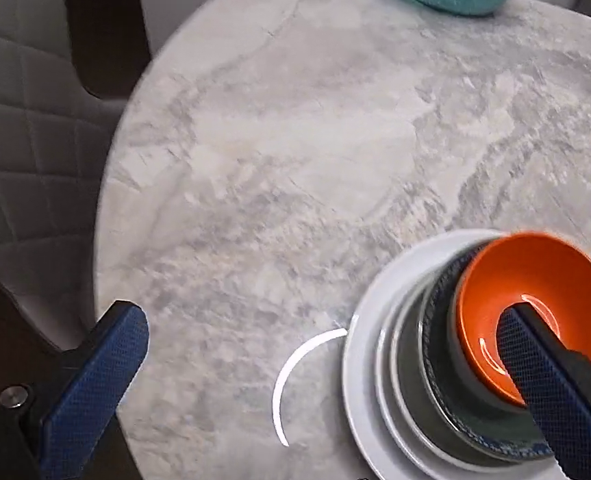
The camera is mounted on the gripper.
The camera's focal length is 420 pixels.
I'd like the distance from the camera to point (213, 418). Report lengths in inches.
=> 9.4 inches.
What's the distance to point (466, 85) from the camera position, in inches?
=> 15.7 inches.
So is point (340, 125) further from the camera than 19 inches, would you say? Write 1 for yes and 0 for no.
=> 0
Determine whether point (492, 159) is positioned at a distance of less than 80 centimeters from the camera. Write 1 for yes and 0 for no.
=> 1
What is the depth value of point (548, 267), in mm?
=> 214 millimeters.
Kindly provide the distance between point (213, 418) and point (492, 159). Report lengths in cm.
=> 31.0 centimeters.
